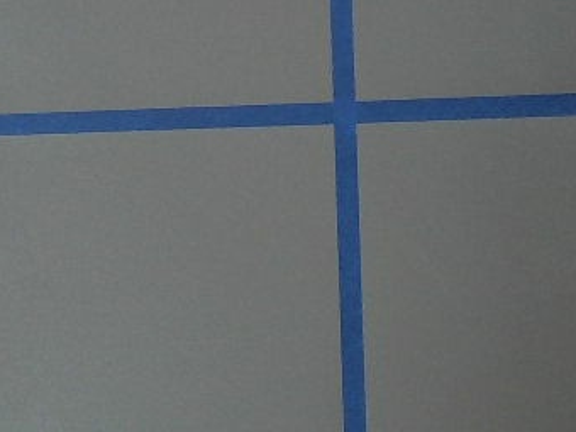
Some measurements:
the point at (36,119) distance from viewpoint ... 358mm
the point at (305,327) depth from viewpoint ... 360mm
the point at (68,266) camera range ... 362mm
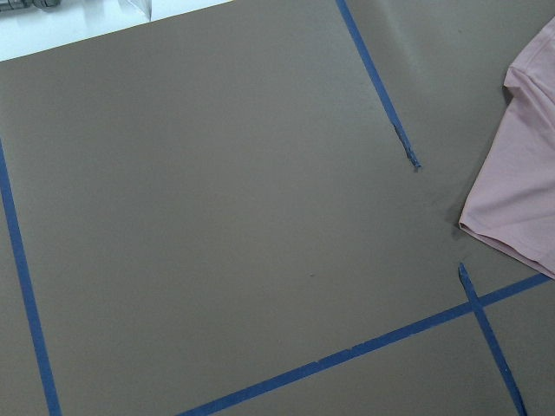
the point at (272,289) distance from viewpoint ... 391mm
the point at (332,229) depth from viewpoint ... 408mm
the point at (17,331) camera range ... 369mm
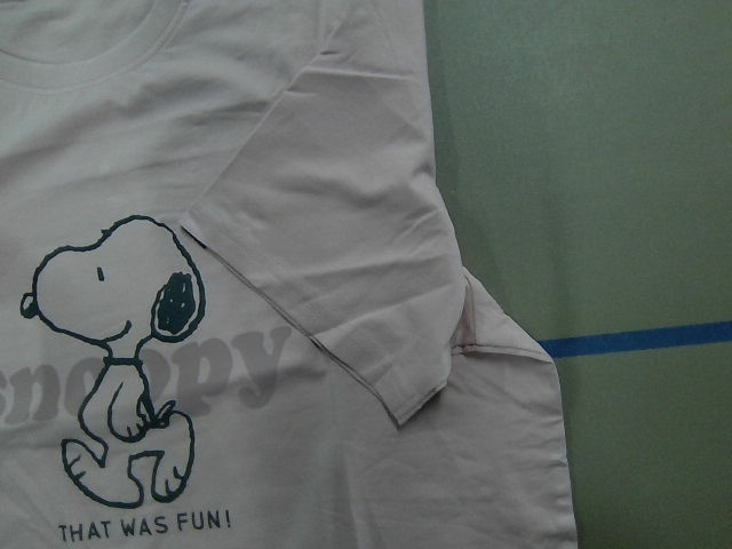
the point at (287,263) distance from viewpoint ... 300mm
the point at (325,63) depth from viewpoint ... 303mm
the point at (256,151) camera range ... 307mm
